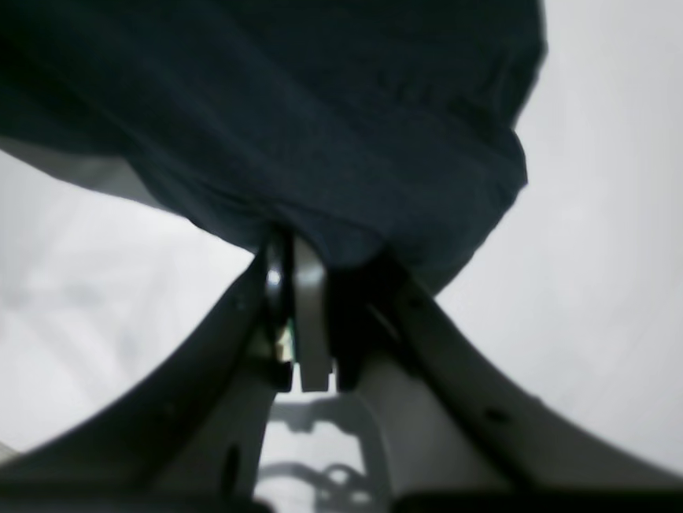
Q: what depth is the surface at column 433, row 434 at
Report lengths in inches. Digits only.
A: 2.6
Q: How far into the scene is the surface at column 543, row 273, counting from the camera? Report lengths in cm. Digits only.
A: 30.9
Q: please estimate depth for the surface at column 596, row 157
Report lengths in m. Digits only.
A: 0.306
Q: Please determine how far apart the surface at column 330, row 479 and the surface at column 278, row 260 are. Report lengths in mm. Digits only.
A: 261
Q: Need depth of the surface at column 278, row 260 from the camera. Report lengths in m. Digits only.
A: 0.098
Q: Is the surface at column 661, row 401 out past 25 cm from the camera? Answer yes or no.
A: Yes
